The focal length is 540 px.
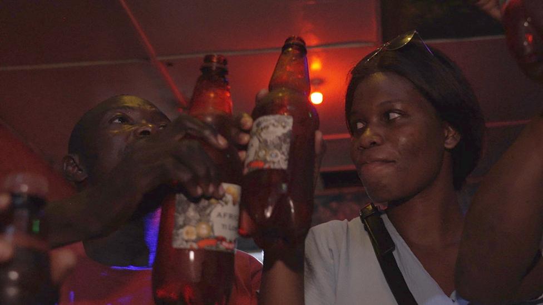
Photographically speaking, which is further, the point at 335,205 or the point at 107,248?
the point at 335,205

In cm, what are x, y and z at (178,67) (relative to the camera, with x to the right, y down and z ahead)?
(-46, -42, 267)

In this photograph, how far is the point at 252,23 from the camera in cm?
233

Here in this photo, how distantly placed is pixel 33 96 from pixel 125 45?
0.78 metres

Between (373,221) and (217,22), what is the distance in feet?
4.87

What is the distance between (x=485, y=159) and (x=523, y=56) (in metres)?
3.73

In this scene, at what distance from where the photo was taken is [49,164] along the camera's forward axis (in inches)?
153

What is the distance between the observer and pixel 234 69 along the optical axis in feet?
8.91

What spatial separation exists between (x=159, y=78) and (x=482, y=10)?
156 centimetres

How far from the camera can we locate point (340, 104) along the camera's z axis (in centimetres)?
318

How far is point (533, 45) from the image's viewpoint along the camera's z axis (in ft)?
2.02

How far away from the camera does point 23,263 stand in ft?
1.82

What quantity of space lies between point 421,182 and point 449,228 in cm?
15

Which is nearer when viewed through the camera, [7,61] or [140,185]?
[140,185]

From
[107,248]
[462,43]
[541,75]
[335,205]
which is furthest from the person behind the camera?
[335,205]

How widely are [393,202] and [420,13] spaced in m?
1.41

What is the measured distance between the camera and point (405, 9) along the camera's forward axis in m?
2.28

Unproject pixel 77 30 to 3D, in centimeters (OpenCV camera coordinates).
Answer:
(-84, -53, 234)

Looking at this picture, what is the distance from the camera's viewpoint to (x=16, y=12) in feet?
7.23

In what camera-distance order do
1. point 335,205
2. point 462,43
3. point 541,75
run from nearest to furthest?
point 541,75
point 462,43
point 335,205

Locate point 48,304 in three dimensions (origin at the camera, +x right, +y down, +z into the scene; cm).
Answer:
(-24, 16, 57)

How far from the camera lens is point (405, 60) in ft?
3.63
